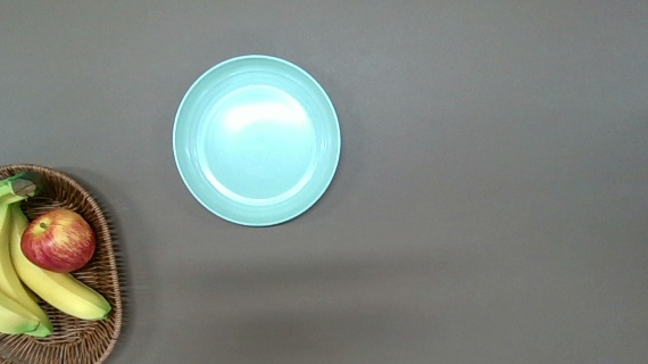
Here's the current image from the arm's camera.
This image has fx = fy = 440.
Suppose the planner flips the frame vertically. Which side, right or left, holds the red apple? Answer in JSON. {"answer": "left"}
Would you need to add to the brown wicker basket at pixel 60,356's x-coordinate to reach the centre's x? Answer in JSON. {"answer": "yes"}
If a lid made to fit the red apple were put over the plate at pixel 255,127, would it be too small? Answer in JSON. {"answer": "yes"}
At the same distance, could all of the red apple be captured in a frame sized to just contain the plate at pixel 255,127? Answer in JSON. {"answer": "yes"}
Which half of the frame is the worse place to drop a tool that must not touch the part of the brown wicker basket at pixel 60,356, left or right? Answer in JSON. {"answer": "left"}
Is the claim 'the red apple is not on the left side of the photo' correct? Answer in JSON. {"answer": "no"}
